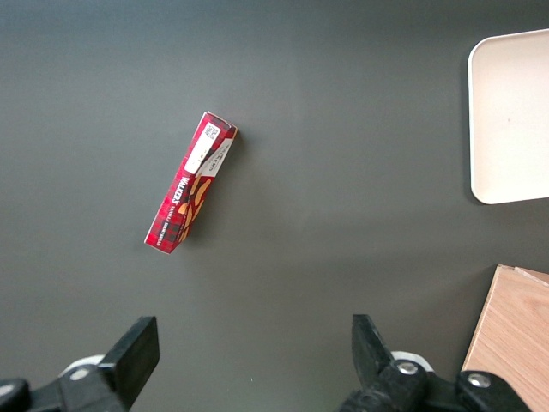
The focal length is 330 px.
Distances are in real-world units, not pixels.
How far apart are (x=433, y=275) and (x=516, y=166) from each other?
0.748 ft

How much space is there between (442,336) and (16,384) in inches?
26.03

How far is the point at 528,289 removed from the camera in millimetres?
503

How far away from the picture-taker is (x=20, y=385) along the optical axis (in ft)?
0.309

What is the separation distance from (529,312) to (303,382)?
393 mm

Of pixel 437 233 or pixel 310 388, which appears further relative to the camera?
pixel 310 388

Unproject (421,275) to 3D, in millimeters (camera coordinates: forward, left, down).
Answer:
(587, -256, 114)

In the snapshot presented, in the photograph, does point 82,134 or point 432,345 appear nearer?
point 82,134

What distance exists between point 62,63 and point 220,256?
40.1 cm

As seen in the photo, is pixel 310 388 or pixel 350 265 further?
pixel 310 388

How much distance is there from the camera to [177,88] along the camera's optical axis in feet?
1.750

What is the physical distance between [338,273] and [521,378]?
1.006 feet

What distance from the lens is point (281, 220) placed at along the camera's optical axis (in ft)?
1.878

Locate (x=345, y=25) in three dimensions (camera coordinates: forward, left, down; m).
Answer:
(0.518, -0.107, -0.290)

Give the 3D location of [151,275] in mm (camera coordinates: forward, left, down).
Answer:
(586, 222, 115)

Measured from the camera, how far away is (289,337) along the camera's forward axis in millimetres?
609

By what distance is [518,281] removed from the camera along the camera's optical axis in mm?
525

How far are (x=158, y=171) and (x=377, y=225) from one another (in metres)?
0.381

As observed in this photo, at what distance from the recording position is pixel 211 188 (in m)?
0.562

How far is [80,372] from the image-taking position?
0.322 ft

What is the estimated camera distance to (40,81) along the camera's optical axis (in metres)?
0.533
